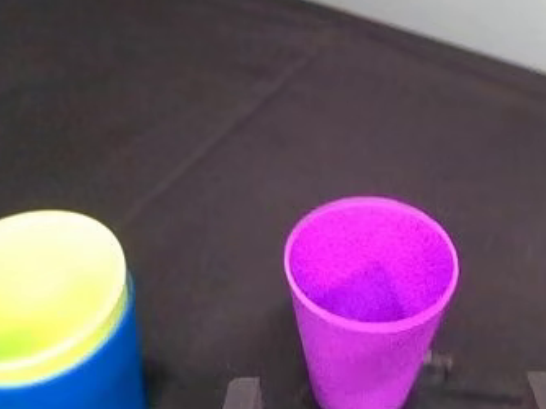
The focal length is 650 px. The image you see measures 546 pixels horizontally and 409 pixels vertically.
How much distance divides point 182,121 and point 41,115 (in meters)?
0.093

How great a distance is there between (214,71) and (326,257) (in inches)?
9.92

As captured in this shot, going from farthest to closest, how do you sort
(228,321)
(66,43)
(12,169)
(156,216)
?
1. (66,43)
2. (12,169)
3. (156,216)
4. (228,321)

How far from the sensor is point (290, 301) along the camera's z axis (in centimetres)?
32.5

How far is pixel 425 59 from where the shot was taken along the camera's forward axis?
1.582ft

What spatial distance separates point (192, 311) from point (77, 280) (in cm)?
9.0

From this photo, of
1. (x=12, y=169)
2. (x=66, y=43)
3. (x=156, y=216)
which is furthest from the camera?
(x=66, y=43)

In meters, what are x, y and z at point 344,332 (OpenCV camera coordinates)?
(0.024, 0.043, 0.215)

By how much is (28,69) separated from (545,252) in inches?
14.83

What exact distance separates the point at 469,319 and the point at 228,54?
0.284 meters

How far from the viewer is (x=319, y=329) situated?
0.736 feet

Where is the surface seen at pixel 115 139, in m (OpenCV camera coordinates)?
(-0.099, -0.041, 0.424)

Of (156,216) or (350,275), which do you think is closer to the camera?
(350,275)

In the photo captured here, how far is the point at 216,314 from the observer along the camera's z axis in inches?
12.66

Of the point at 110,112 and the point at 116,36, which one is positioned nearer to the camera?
the point at 110,112

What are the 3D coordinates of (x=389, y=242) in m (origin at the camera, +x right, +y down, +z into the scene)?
(0.049, 0.016, 0.264)

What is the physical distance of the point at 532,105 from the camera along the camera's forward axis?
436 mm

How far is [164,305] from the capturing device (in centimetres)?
32.7

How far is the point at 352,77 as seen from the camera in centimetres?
46.8

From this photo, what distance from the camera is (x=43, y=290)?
24.7 cm

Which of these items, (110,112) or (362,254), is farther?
(110,112)

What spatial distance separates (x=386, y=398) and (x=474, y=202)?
0.517 feet

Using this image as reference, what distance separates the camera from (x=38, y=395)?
21.0cm
